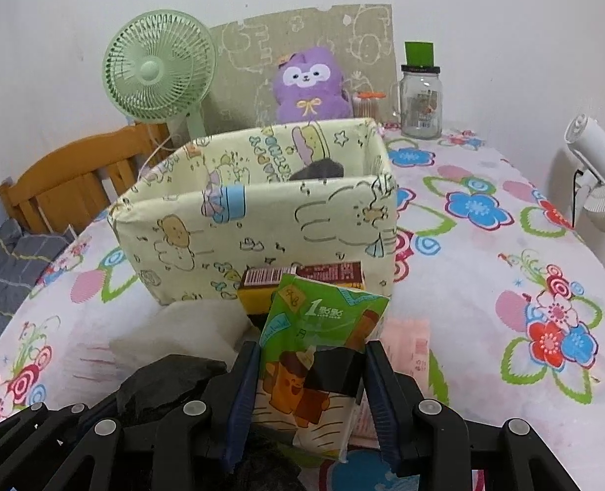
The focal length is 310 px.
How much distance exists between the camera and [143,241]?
0.192m

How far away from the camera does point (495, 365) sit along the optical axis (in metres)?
0.152

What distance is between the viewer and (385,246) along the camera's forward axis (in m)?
0.177

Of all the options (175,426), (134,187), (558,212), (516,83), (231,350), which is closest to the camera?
(175,426)

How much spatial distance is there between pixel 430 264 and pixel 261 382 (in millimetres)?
181

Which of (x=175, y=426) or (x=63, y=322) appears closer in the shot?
(x=175, y=426)

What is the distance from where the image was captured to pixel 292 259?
19.0 centimetres

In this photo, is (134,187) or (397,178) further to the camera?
(397,178)

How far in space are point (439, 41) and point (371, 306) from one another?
661 mm

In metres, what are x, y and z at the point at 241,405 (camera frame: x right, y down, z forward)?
(-0.018, 0.047, 0.080)

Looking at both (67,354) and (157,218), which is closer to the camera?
(157,218)

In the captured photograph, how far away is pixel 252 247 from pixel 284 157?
5.70 inches

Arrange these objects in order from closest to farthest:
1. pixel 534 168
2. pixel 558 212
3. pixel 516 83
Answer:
pixel 558 212, pixel 516 83, pixel 534 168

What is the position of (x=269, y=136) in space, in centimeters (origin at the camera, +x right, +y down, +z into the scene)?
(-3.3, -11.0, 29.1)

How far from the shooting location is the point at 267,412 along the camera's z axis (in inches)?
3.98

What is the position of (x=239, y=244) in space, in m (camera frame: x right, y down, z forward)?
(-0.039, -0.001, 0.187)

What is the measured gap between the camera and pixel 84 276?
0.307m

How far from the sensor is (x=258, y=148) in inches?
11.69

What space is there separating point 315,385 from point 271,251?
0.100 meters

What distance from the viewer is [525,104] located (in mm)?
532

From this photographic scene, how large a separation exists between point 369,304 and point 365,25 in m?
0.637

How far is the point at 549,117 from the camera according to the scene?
529 millimetres

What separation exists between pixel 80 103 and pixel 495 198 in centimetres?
99.8
